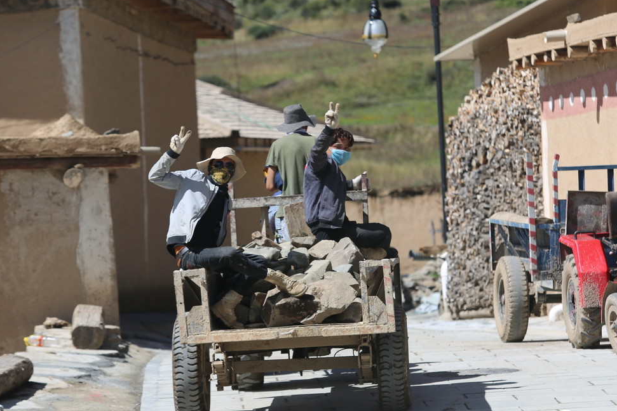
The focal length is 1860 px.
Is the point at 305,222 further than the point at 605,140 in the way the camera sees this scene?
No

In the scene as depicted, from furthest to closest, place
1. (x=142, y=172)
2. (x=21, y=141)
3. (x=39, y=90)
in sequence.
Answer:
(x=142, y=172)
(x=39, y=90)
(x=21, y=141)

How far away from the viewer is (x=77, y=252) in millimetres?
23190

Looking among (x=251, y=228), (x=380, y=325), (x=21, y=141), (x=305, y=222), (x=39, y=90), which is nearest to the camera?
(x=380, y=325)

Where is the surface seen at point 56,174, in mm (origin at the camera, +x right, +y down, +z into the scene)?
(-3116, -382, 23099)

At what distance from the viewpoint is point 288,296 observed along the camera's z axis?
13.0 metres

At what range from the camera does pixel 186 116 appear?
1462 inches

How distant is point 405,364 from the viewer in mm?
13174

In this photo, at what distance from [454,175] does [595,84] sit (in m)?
8.08

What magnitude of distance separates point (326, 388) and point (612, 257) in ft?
9.62

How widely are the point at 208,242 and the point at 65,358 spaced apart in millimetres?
6363

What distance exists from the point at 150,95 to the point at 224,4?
256 inches

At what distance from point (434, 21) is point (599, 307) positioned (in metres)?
17.4

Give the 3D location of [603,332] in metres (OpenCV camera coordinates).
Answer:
(3.34, 1.43, 21.02)

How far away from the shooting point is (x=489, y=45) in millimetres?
31908

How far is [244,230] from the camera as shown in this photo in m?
42.0

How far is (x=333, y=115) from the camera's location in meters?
13.7

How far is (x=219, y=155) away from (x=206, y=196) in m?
0.35

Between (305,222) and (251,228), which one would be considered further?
(251,228)

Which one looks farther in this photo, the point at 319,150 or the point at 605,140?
the point at 605,140

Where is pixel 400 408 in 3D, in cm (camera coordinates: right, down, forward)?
(66, 145, 1327)

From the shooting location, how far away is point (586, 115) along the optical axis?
78.0 feet

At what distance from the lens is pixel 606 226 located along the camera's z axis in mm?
17654
